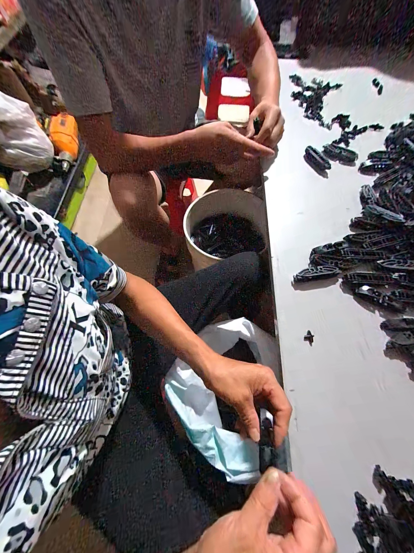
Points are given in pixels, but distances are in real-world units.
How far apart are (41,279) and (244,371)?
9.73 inches

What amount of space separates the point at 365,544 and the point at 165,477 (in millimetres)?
288

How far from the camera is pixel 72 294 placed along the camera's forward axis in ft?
0.698

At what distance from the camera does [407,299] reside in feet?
1.084

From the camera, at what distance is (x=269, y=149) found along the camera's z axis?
1.754ft

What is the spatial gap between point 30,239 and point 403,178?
0.668 metres

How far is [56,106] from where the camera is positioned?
1096 mm

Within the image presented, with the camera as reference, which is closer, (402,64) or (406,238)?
(406,238)

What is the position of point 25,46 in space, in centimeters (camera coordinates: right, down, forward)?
(-92.3, -116.9, 103.1)

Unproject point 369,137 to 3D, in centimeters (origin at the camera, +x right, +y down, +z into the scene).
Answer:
(42.4, -36.1, 52.8)

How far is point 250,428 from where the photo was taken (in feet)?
0.822

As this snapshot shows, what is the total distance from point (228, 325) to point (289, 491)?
0.284 metres

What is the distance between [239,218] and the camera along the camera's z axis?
76.5 cm

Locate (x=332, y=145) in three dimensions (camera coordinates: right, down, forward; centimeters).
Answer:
(31.1, -32.2, 49.9)

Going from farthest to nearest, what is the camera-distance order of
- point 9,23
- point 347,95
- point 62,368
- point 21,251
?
point 9,23, point 347,95, point 62,368, point 21,251

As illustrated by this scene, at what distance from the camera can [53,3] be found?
38.9cm

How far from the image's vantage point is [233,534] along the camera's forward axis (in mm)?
173

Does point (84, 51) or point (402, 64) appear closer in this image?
point (84, 51)

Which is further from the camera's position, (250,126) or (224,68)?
(224,68)

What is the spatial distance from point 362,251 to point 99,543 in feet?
2.000

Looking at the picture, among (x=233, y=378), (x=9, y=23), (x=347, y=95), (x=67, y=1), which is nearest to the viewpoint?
(x=233, y=378)

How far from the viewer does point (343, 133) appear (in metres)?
0.536

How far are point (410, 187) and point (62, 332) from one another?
0.649 meters
